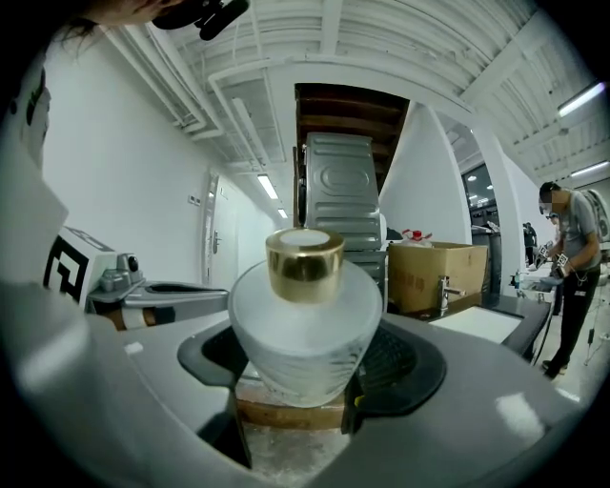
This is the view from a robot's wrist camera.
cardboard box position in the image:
x=433, y=273
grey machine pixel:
x=340, y=205
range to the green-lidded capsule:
No green-lidded capsule in this image.
